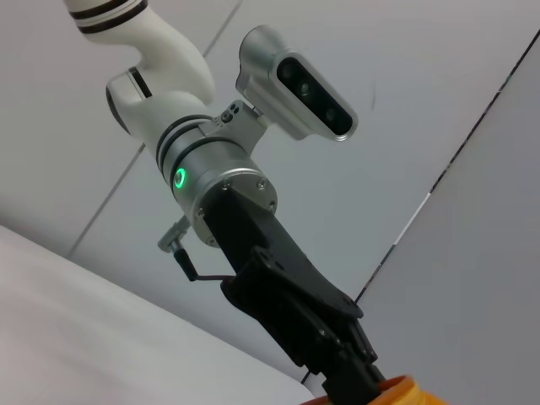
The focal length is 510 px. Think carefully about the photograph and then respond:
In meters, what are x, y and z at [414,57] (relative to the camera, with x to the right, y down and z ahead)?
(0.211, -0.222, 0.782)

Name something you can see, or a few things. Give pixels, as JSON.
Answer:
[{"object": "yellow handle", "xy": [396, 389]}]

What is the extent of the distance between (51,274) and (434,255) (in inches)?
20.73

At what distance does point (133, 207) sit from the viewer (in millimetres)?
713

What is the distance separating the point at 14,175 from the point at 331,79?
45.0 centimetres

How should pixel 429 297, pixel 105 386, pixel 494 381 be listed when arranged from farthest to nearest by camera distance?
pixel 429 297, pixel 494 381, pixel 105 386

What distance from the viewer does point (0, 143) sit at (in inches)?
25.48

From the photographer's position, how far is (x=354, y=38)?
749 millimetres

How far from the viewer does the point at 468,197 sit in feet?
2.53

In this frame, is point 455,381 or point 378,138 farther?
point 378,138

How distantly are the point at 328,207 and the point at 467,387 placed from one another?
12.49 inches

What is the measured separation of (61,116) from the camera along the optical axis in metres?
0.66

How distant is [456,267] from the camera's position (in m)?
0.72

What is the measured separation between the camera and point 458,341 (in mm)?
660

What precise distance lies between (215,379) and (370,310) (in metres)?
0.29

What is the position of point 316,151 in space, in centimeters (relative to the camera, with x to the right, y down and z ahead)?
(6.2, -7.9, 77.5)

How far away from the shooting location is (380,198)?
0.82m

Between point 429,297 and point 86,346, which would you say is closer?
point 86,346
